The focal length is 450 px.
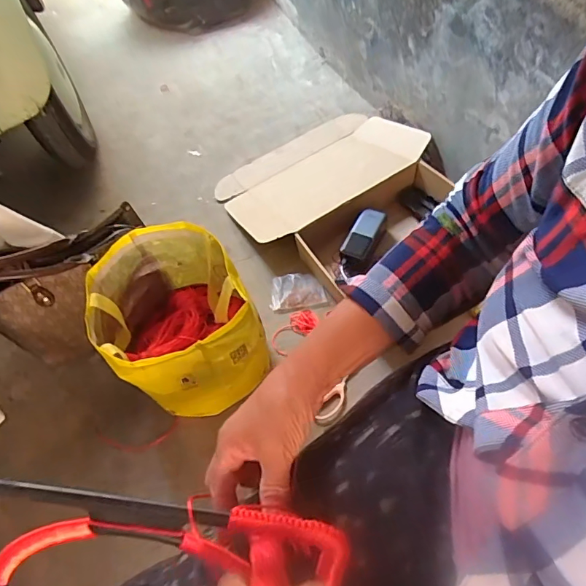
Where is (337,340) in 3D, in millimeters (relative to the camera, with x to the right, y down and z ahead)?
(38, 40, 384)

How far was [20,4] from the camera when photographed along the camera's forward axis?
1051 millimetres

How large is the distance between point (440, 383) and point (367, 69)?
914 millimetres

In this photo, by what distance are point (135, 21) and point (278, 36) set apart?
50.8 centimetres

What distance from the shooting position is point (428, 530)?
340mm

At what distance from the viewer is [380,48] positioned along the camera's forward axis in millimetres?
966

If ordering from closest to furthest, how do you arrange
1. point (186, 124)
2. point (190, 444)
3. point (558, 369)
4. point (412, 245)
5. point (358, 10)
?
point (558, 369) < point (412, 245) < point (190, 444) < point (358, 10) < point (186, 124)

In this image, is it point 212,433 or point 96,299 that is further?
point 212,433

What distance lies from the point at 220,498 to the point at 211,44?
57.52 inches

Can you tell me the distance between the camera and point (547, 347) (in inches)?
10.03

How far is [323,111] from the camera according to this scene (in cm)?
117.4

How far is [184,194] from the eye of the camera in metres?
1.121

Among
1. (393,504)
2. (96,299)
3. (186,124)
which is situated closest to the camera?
(393,504)

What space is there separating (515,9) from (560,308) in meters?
0.593

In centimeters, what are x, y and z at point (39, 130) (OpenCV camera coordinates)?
(-55.3, -35.4, 97.9)

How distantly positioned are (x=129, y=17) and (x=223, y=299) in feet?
4.308

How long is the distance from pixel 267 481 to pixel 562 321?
24.2 centimetres

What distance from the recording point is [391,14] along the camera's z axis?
2.940 feet

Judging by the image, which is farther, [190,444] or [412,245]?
[190,444]

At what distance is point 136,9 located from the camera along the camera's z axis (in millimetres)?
1480

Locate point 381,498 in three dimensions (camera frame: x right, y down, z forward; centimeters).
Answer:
(7.0, 16.2, 35.3)

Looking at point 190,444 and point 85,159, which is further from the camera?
point 85,159

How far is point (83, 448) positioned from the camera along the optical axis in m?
0.772
